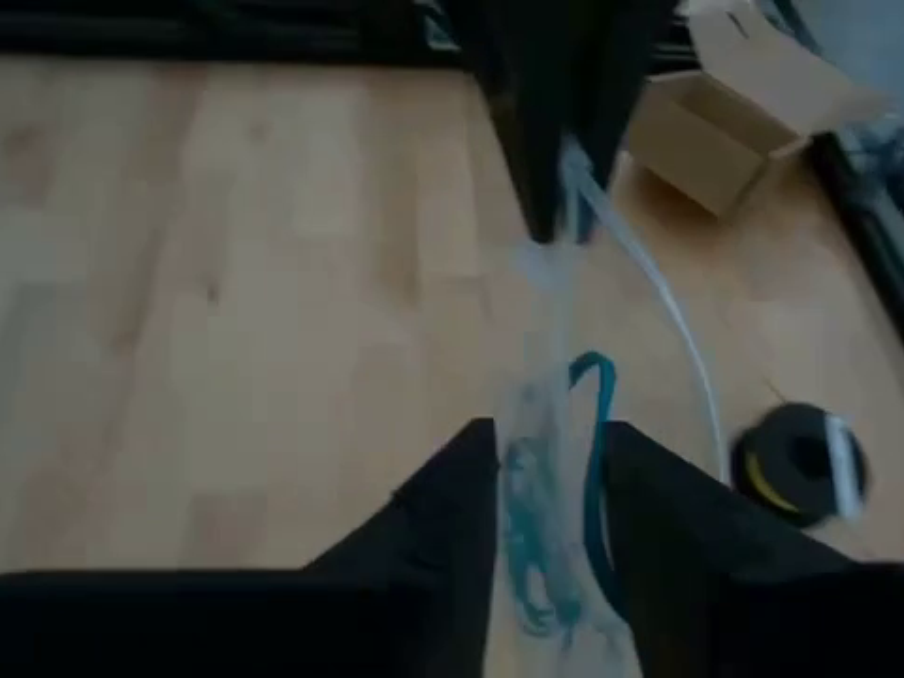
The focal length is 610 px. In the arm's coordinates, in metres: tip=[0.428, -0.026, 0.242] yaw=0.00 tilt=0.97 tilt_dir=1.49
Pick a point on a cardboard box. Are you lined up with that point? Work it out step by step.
Cardboard box: at (694, 129)
Going straight down, the gripper lands at: (449, 649)
Gap right in the image ≈ 0.150 m
Gap up in the image ≈ 0.316 m
Image right, in the arm's axes = (cos(yaw), sin(yaw)) = (cos(0.00), sin(0.00)) = (1.000, 0.000)
Image up, in the arm's axes = (-sin(yaw), cos(yaw)) = (0.000, 1.000)
Move = gap right * image right + gap up * image up = 0.150 * (1.000, 0.000) + 0.316 * (0.000, 1.000) = (0.150, 0.316) m
Goal = tip + move = (0.428, -0.026) + (0.150, 0.316) = (0.578, 0.290) m
Distance to move = sqrt(0.150^2 + 0.316^2) = 0.350 m
Lined up (within 0.02 m)? 0.350 >= 0.02, so no
